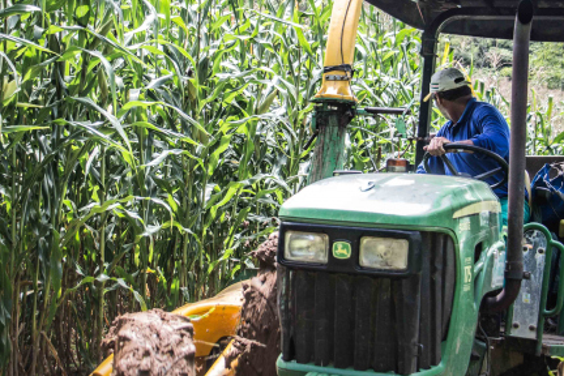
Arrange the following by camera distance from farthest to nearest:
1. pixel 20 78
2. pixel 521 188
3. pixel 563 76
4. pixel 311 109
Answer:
pixel 563 76, pixel 311 109, pixel 20 78, pixel 521 188

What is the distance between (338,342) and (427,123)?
1.65 meters

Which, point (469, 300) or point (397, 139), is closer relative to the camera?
point (469, 300)

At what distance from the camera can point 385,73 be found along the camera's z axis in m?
6.44

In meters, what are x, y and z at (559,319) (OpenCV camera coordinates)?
(1.25, 0.59, 3.51)

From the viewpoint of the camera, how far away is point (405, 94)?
6.12m

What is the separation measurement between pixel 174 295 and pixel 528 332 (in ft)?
6.73

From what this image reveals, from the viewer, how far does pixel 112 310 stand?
4284mm

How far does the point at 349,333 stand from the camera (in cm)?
238

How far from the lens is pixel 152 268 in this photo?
4.41 m

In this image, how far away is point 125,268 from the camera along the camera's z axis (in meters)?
4.32

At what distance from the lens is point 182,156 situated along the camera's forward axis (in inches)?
170

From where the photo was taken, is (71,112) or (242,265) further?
(242,265)

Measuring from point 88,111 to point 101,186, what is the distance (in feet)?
1.41

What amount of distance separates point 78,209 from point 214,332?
1111mm

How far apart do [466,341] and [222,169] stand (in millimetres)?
2551

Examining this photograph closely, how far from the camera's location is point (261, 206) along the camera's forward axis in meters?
5.25

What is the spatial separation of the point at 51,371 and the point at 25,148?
4.13 feet

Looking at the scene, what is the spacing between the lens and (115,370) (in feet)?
7.09

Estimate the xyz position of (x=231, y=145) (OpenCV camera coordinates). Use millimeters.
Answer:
(-331, -279, 4805)

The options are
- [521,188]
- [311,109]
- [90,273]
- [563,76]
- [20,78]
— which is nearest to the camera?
[521,188]

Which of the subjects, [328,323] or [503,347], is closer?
[328,323]

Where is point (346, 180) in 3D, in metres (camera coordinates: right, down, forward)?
(0.23, -0.03, 2.66)
